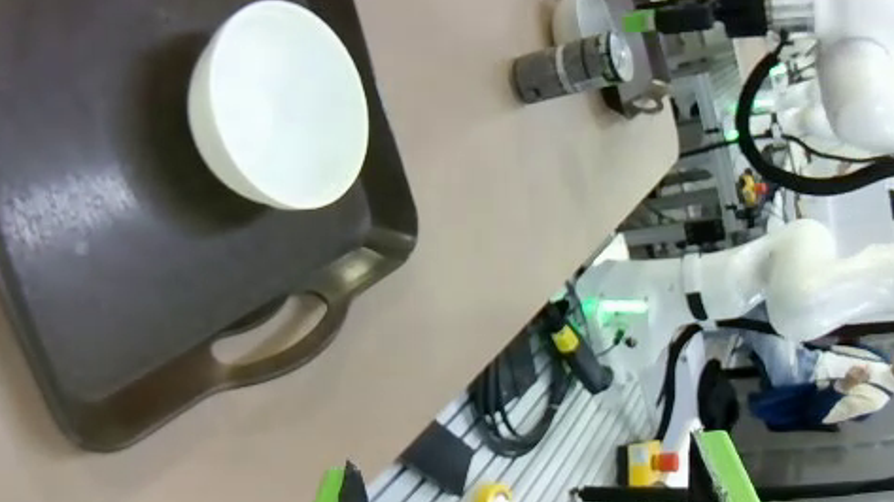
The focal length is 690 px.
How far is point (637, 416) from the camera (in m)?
1.238
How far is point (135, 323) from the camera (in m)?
0.302
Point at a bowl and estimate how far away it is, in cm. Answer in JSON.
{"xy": [276, 102], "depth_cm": 33.3}
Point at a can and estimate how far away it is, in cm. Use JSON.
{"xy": [600, 61], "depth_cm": 62.7}
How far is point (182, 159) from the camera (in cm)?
34.1
